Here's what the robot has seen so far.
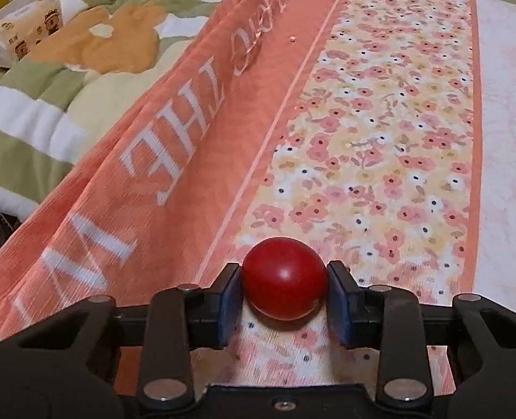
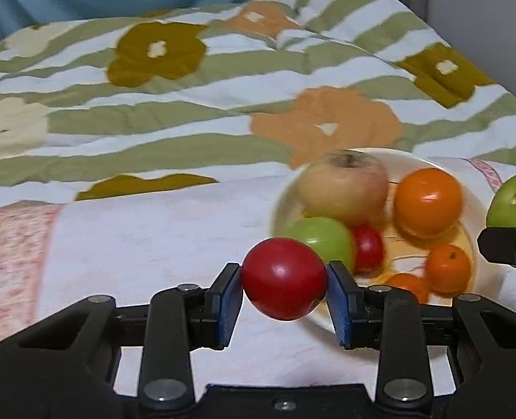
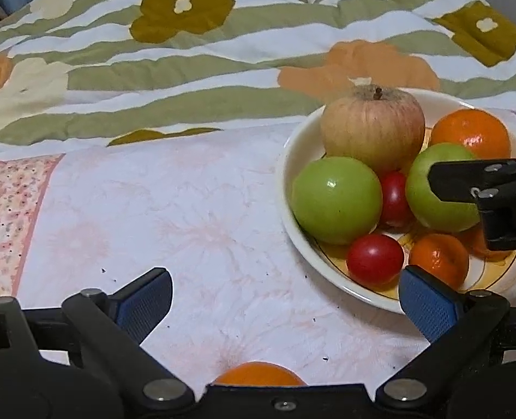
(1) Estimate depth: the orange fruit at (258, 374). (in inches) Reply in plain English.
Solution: The camera is 7.1 inches from the orange fruit at (258, 374).
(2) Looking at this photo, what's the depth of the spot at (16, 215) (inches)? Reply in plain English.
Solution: The spot at (16, 215) sits about 12.5 inches away.
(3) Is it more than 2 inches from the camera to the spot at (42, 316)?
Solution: Yes
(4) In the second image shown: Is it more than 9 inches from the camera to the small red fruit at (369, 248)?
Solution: Yes
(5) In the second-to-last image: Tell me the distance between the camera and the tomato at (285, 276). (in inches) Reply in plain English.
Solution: The tomato at (285, 276) sits about 5.5 inches away.
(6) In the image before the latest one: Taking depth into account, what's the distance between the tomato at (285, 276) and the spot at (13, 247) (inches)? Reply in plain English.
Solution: Roughly 13.1 inches.
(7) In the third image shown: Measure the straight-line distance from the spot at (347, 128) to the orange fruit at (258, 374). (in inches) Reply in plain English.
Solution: Straight line: 6.3 inches.
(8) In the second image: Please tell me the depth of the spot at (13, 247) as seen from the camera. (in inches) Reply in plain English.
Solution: It's 13.9 inches away.
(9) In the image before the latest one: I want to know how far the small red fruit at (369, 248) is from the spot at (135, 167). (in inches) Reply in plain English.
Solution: Roughly 20.2 inches.
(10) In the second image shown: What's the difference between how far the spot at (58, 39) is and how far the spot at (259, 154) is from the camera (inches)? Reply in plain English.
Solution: Something like 12.1 inches.
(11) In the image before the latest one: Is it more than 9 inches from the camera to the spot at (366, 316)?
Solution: No
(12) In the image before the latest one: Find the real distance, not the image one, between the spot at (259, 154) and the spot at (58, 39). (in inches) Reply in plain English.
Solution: About 30.1 inches.
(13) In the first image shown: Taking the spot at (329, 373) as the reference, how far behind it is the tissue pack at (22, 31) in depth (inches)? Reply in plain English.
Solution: 15.5 inches farther.
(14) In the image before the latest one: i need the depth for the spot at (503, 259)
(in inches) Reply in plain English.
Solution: Roughly 6.7 inches from the viewpoint.
